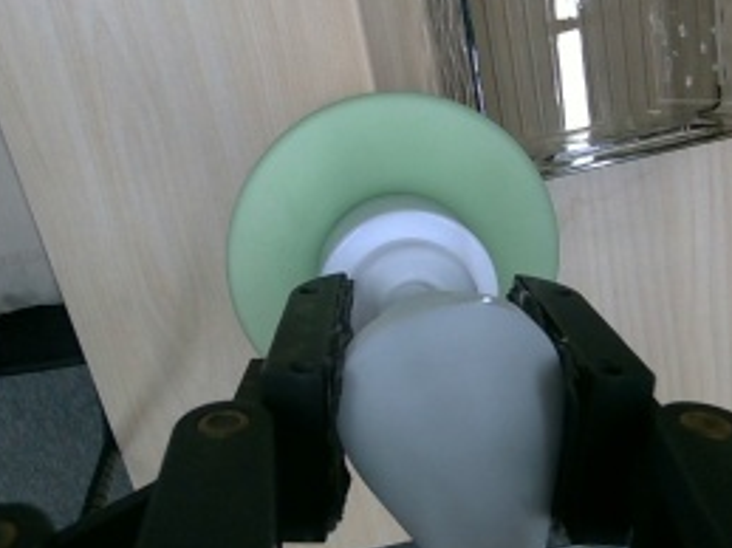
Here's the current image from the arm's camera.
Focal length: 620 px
- From the camera, how far is the green bottle shoulder at 275,233 in inches?
- 6.9 inches.
- From the camera, how far is the point at 614,52 in inches?
- 12.9 inches.
- From the camera, how far is the point at 640,385 in inches?
- 3.0 inches.
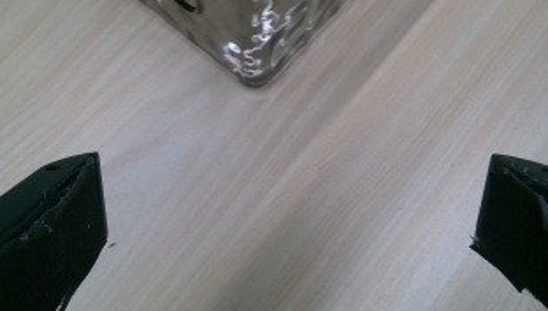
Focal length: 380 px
- From the camera, how far is the point at 317,25 in inches?
- 7.8 inches.
- From the camera, how far is the bin at 259,25 in inches?
- 5.7 inches.
- From the camera, how far is the point at 264,30 in inches?
- 5.9 inches.
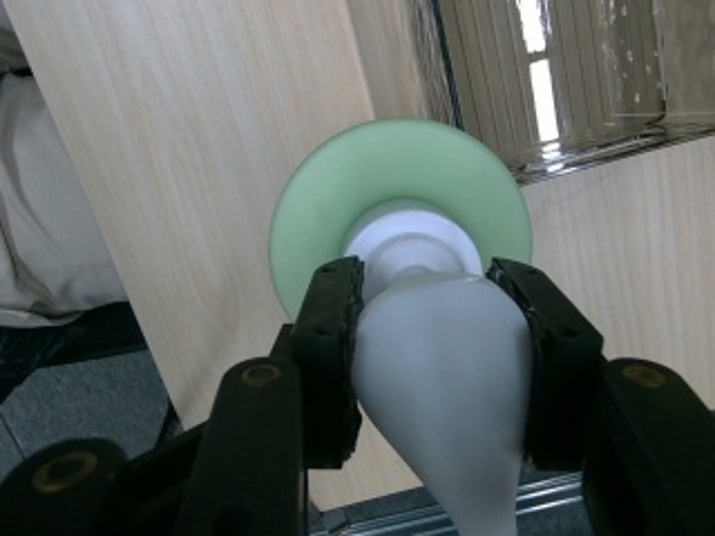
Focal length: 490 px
- From the camera, how far is the green shoulder at 403,168 in inches?
- 6.5 inches.
- From the camera, how far is the point at 249,168 in inches?
- 12.4 inches.
- From the camera, how far is the point at 465,304 in inches?
- 3.3 inches.
